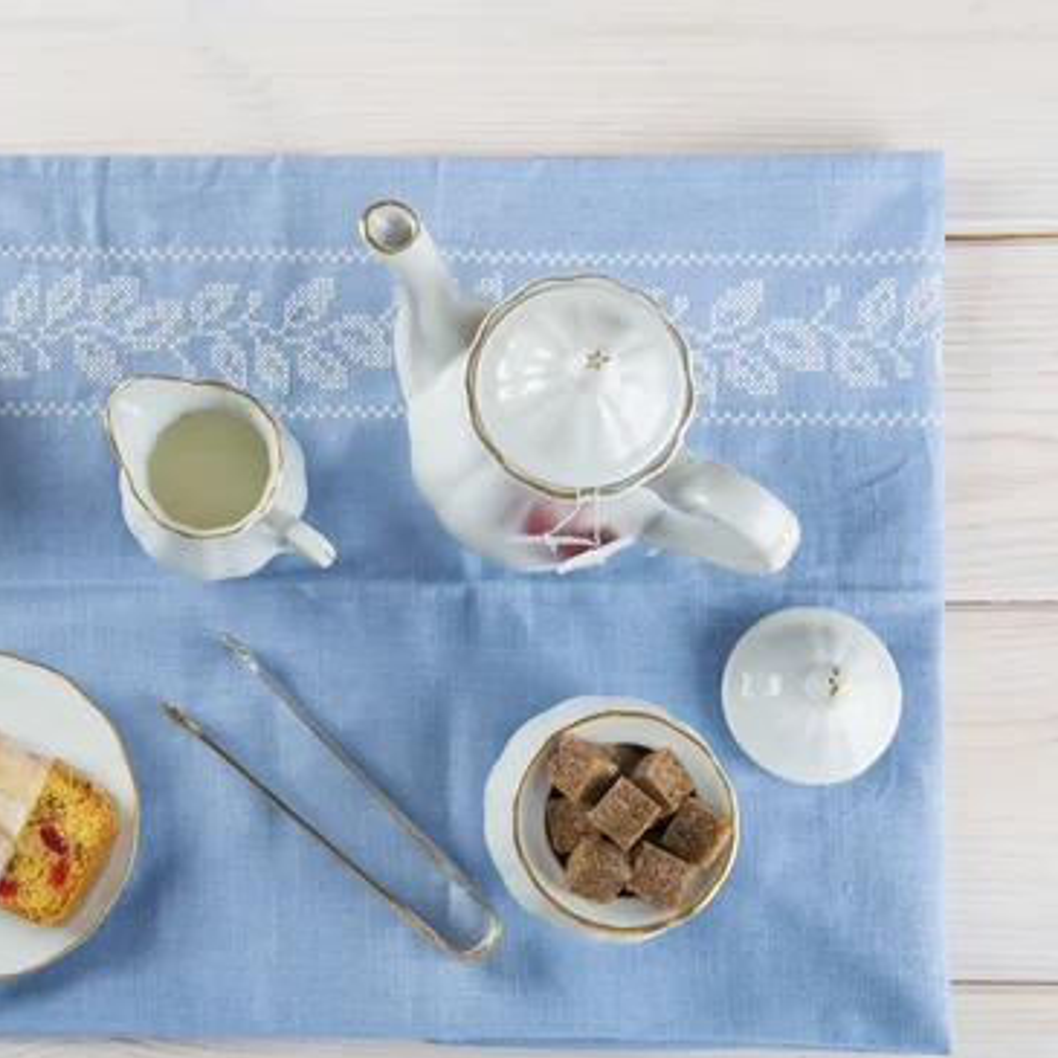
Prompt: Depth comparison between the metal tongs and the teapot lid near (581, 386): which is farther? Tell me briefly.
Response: The metal tongs, by depth.

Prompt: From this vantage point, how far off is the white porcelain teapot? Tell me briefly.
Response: Depth: 91.5 cm.

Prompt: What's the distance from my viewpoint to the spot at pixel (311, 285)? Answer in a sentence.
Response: That's 109.9 cm.

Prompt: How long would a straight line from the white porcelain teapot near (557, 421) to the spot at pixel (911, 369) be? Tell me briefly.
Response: 26.6 cm

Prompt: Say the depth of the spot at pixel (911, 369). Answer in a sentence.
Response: The camera is 109.3 cm from the spot at pixel (911, 369).

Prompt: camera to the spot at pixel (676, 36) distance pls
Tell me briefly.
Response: About 112.9 cm.

